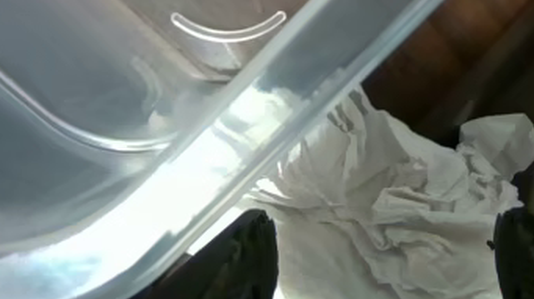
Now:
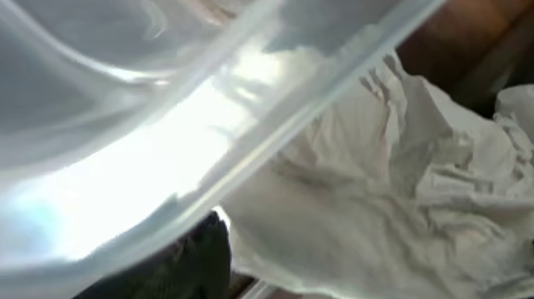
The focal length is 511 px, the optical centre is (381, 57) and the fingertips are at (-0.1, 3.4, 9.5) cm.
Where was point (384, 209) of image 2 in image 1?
[348, 231]
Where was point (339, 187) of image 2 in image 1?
[310, 212]
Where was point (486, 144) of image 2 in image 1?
[440, 168]
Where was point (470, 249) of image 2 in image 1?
[422, 264]
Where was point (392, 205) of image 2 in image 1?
[355, 227]
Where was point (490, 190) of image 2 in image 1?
[446, 209]
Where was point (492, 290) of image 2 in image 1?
out of view
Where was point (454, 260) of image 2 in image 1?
[407, 275]
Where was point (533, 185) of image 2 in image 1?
[490, 206]
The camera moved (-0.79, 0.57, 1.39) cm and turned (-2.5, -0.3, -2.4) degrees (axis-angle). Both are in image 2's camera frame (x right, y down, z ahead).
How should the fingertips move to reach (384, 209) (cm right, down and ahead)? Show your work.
Match in image 1: (348, 231)
Lens distortion: small
With the camera's turn undone = (348, 231) rotated by (2.5, 0.3, 2.4) degrees = (344, 205)
Shift in x = 344 - 384 = -40 px
Pixels from centre = 344 - 381 = -37 px
Depth = (focal length × move right - pixels from centre × move ahead) / shift = (511 × (-0.79) - (-37) × 1.39) / (-40) = (-403.69 - (-51.43)) / (-40) = -352.26 / (-40) = 8.8 cm
Right of the camera = (x - centre x) × depth / focal length = (384 - 381) × 8.8 / 511 = 0.1 cm
Down from the camera = (y - centre y) × depth / focal length = (209 - 57) × 8.8 / 511 = 2.6 cm
From the fingertips = (right, down, depth) - fingertips = (0.1, 2.6, 8.8) - (-0.1, 3.4, 9.5) = (0.2, -0.8, -0.7) cm
Between the fingers? yes
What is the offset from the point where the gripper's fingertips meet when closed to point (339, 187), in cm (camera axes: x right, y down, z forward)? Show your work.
Match in image 1: (310, 212)
Lens distortion: small
With the camera's turn undone = (310, 212) rotated by (2.5, 0.3, 2.4) degrees = (308, 185)
Shift in x = 308 - 339 = -31 px
Pixels from centre = 308 - 381 = -73 px
Depth = (focal length × move right - pixels from centre × move ahead) / shift = (511 × (-0.79) - (-73) × 1.39) / (-31) = (-403.69 - (-101.47)) / (-31) = -302.22 / (-31) = 9.7 cm
Right of the camera = (x - centre x) × depth / focal length = (339 - 381) × 9.7 / 511 = -0.8 cm
Down from the camera = (y - centre y) × depth / focal length = (187 - 57) × 9.7 / 511 = 2.5 cm
From the fingertips = (right, down, depth) - fingertips = (-0.8, 2.5, 9.7) - (-0.1, 3.4, 9.5) = (-0.7, -0.9, 0.2) cm
Between the fingers? maybe
